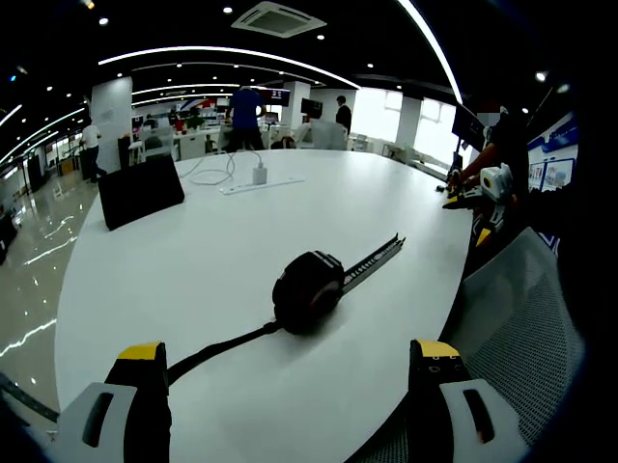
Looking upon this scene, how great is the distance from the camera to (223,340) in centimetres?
20.6

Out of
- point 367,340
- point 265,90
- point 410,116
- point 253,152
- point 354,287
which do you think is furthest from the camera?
point 410,116

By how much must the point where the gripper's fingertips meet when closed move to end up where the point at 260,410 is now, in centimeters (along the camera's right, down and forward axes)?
(-3.9, 10.3, 3.2)

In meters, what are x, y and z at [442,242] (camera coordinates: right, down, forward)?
(0.403, -0.002, 0.465)

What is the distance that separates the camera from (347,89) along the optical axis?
206.48 inches

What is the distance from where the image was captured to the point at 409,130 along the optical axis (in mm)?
4440

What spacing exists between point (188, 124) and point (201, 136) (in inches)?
20.94

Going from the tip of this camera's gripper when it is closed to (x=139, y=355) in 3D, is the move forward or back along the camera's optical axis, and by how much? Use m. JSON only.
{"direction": "back", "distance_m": 0.048}

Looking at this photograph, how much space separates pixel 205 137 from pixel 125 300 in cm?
335.5

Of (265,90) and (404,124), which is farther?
(404,124)

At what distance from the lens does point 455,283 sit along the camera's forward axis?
32.8cm

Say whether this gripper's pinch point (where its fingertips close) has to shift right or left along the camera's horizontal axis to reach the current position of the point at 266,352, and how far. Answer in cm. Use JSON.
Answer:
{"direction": "left", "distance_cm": 3.7}

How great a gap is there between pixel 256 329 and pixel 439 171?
126.69 inches

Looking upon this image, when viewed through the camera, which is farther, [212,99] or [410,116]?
[212,99]

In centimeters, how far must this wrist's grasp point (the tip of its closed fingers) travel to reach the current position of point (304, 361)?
11.1

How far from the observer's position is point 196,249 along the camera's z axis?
334 mm

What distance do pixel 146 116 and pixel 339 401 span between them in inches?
282.22

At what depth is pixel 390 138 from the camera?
499.2 cm

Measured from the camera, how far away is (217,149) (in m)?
3.023

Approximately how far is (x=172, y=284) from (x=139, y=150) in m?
3.194

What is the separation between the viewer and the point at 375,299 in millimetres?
285

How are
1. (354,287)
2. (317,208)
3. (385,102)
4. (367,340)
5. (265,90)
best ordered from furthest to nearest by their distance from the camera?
(385,102)
(265,90)
(317,208)
(354,287)
(367,340)

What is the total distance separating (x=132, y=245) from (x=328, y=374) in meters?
0.408

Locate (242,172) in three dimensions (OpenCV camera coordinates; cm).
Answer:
(-20.7, -27.2, 73.3)

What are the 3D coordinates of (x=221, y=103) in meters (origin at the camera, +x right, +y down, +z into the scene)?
(-2.463, -4.559, 5.233)

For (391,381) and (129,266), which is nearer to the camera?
(391,381)

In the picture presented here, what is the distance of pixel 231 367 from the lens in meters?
0.183
